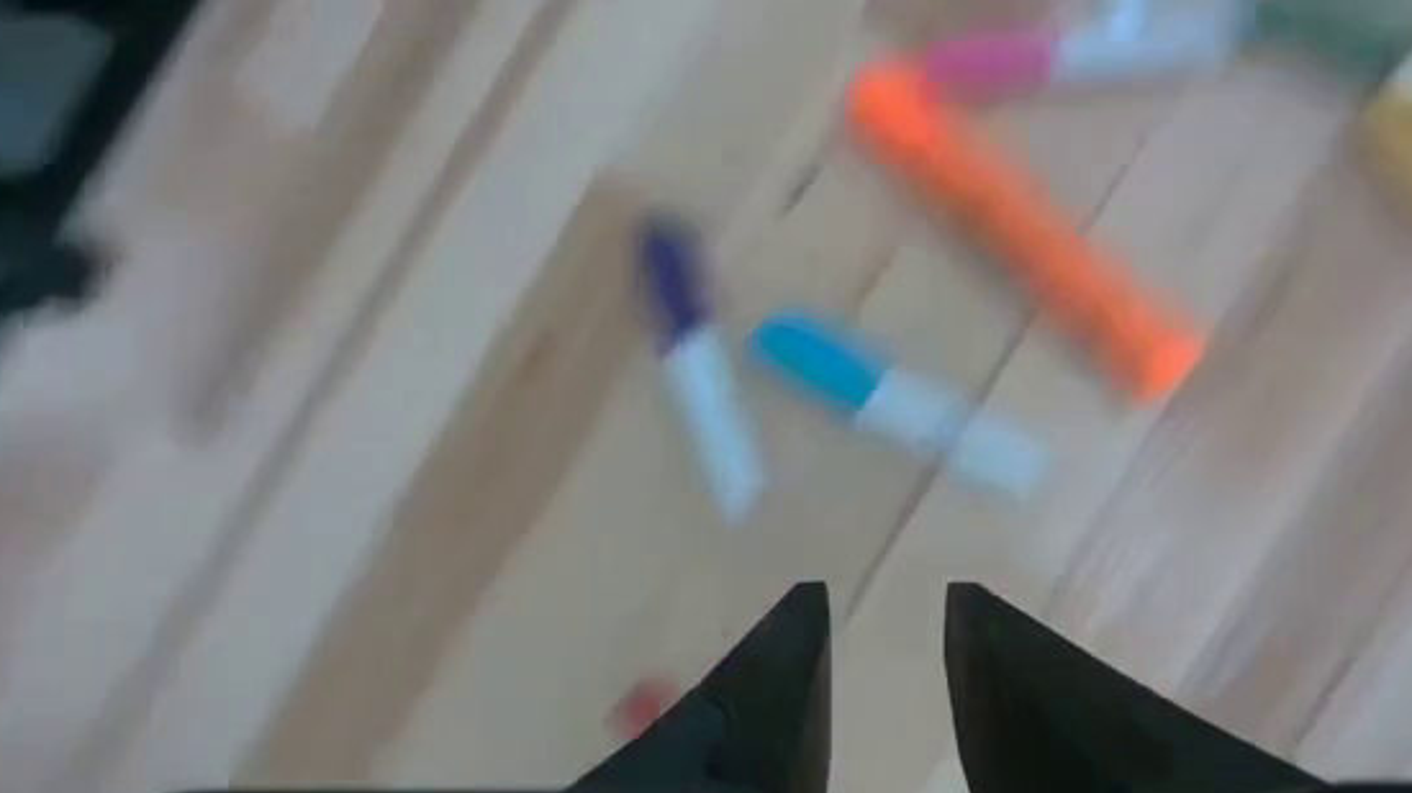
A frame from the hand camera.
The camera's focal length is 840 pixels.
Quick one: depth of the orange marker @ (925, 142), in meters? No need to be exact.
approx. 0.23 m
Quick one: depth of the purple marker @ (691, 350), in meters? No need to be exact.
approx. 0.24 m
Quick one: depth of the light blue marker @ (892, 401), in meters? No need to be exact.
approx. 0.23 m
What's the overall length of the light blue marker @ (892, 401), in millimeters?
approx. 89 mm
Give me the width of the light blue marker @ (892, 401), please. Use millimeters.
approx. 20 mm
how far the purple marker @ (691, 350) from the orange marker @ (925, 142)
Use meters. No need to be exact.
approx. 0.09 m
